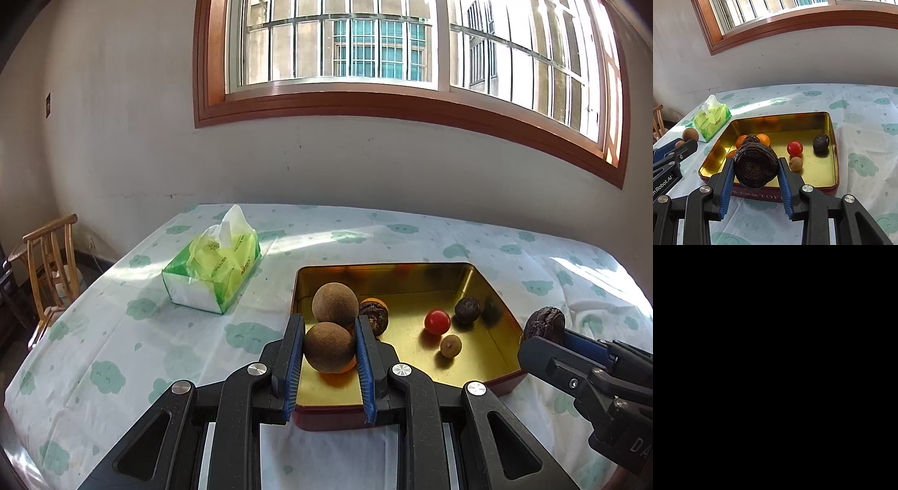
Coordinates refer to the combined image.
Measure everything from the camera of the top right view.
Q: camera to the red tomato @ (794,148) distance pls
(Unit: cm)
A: About 26.0 cm from the camera.
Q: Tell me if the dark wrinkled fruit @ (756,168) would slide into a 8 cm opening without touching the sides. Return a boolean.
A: true
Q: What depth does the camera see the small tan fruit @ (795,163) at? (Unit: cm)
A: The camera is 23.4 cm from the small tan fruit @ (795,163).
